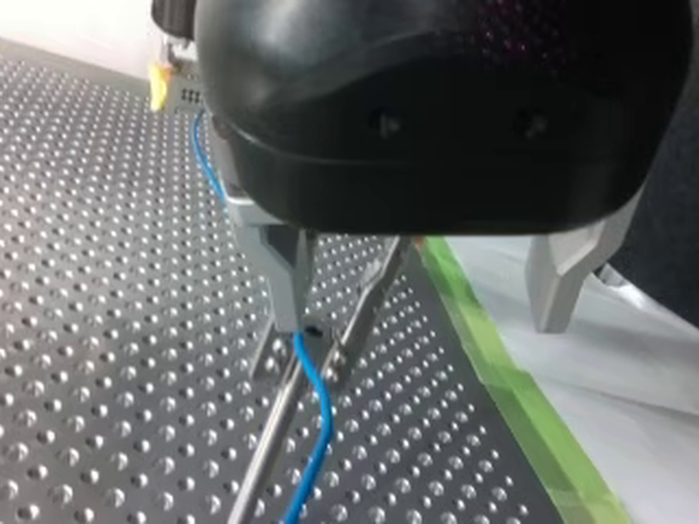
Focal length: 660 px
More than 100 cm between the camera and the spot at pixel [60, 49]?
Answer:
no
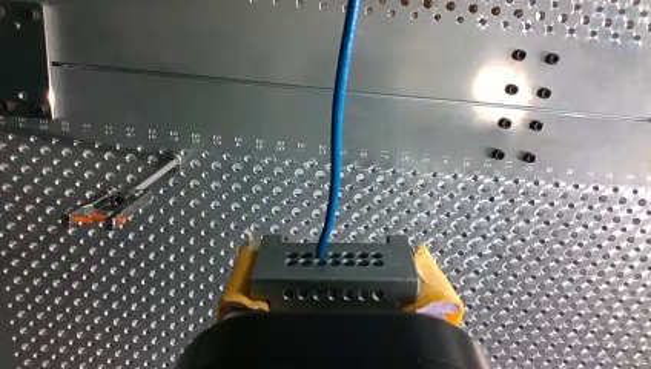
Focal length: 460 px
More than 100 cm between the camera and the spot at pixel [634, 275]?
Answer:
no
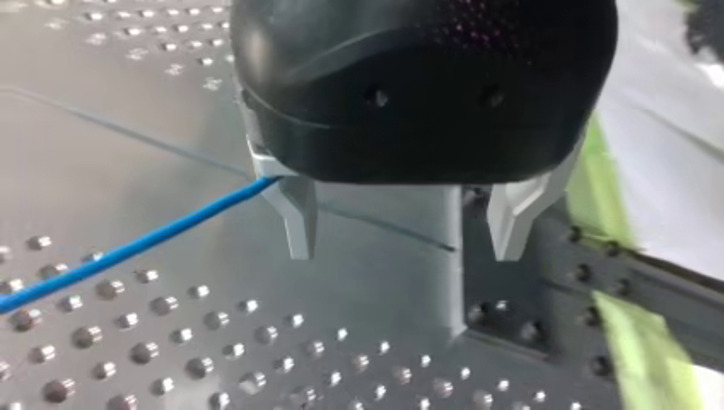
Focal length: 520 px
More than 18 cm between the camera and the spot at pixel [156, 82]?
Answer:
yes
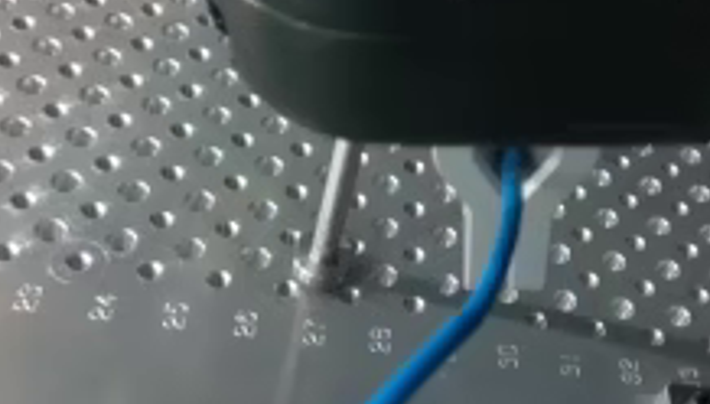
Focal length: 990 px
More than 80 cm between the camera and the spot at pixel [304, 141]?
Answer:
no
